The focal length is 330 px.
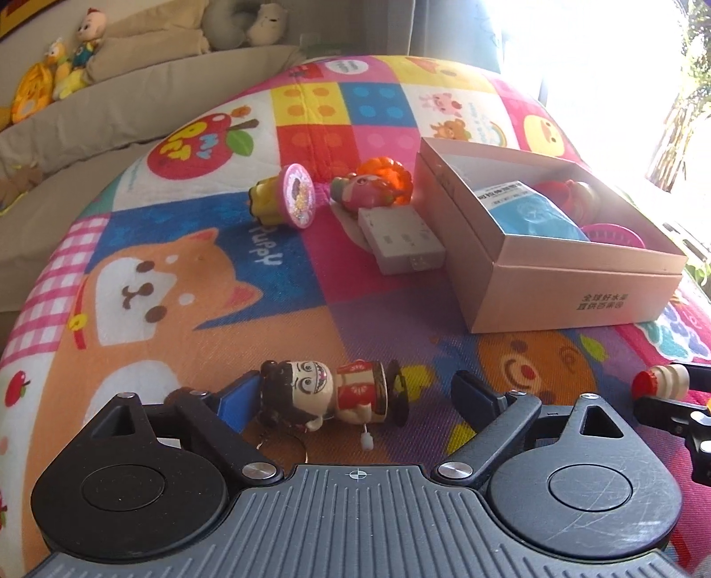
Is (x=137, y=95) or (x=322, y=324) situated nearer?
(x=322, y=324)

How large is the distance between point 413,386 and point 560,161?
31.9cm

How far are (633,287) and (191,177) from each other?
426mm

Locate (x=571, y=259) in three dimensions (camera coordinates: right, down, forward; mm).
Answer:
(119, -19, 156)

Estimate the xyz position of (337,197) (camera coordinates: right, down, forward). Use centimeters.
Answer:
(-1.7, -9.1, 30.3)

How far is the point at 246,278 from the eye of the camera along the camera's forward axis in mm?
227

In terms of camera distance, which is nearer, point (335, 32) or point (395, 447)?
point (395, 447)

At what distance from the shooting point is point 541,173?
31.1 centimetres

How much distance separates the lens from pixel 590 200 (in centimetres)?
26.8

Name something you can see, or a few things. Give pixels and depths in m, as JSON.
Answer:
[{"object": "white rectangular block", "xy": [399, 240], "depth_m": 0.242}, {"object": "orange-and-pink toy", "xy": [378, 186], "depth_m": 0.278}, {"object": "play mat", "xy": [177, 311], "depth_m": 0.199}, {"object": "pink-topped stamp toy", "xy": [289, 202], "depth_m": 0.250}, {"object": "doll keychain", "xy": [333, 396], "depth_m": 0.126}]

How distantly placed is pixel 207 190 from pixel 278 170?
83 mm

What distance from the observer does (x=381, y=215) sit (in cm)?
26.8

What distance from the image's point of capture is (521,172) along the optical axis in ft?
1.017

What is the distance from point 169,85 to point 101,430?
117.2cm

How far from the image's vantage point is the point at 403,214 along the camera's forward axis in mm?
270

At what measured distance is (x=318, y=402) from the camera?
12.3 cm

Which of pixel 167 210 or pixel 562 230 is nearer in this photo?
pixel 562 230

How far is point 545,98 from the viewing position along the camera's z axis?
82.05 inches
